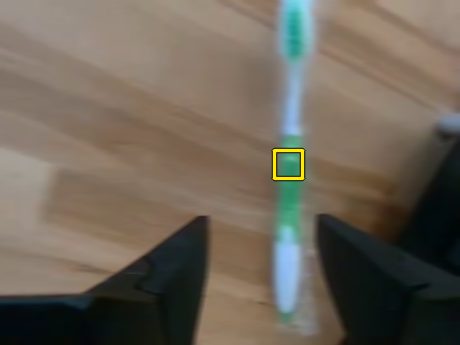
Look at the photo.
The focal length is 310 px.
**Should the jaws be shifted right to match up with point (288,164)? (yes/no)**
Yes.

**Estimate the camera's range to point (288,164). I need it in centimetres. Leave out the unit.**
16.1

